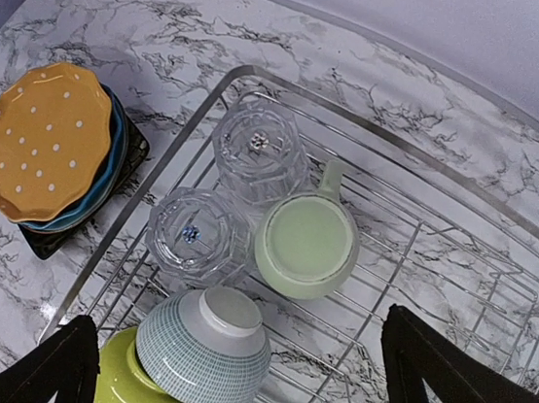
Query: Which border of the image, right or left, is nearer to the orange dotted plate at (46, 135)?
Result: Left
Query: Rotate the picture 90 degrees clockwise: which edge, top or bottom, is the orange dotted plate at (46, 135) now closer to?
Result: Top
Query: If a tool sits on the right side of the green mug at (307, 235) in the camera's view and pushes it sideways, will the green mug move away from the gripper?
Result: No
Query: Ignoring the half of the frame that the part of the rack at (449, 252) is missing from, which half remains to look at, right or left?
Result: Right
